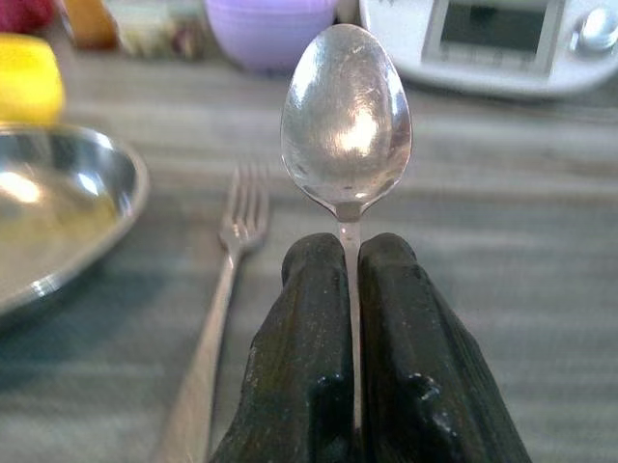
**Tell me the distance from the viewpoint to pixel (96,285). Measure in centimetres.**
17.0 centimetres

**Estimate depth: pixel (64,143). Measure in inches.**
8.6 inches

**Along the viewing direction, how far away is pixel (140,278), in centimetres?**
17.6 centimetres

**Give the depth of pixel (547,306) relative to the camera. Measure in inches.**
6.9 inches

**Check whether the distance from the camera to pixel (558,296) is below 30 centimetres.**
yes

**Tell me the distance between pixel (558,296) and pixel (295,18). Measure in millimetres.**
330 millimetres

